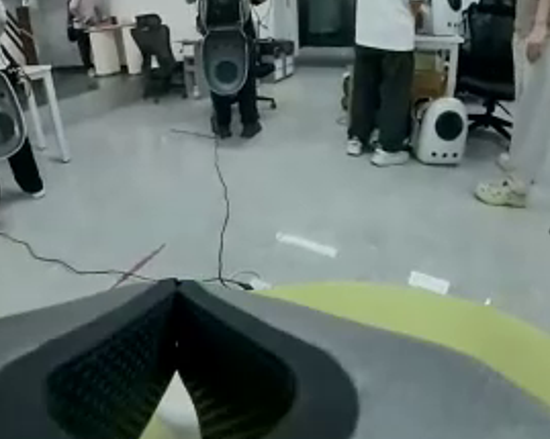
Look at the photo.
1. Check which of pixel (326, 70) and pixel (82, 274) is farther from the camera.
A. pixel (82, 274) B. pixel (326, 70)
B. pixel (326, 70)
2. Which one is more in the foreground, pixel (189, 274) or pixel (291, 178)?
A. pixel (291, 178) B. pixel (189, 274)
B. pixel (189, 274)
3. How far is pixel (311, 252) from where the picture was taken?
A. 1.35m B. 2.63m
A. 1.35m
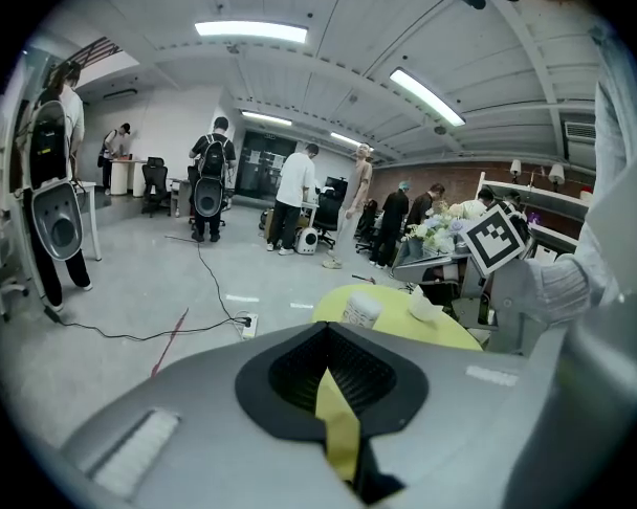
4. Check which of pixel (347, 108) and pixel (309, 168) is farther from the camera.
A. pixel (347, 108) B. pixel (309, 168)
A. pixel (347, 108)
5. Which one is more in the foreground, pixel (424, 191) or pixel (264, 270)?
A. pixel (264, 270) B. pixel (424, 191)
A. pixel (264, 270)
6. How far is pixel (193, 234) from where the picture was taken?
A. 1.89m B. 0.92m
A. 1.89m
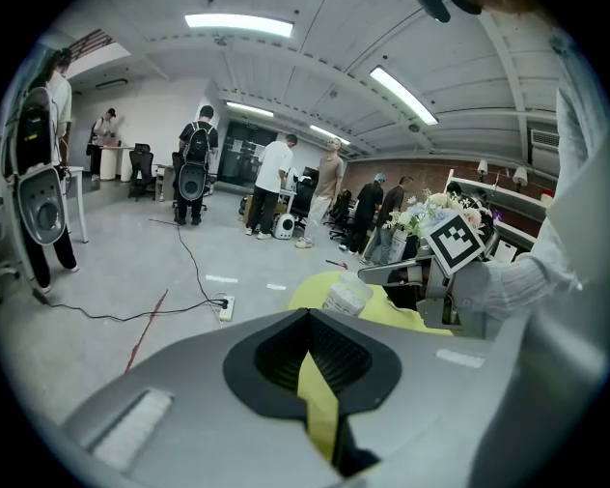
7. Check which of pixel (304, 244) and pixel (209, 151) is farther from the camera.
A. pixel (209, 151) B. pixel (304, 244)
B. pixel (304, 244)
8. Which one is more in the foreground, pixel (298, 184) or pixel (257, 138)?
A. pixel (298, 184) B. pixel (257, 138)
A. pixel (298, 184)
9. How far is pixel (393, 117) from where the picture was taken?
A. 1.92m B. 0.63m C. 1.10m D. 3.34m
A. 1.92m
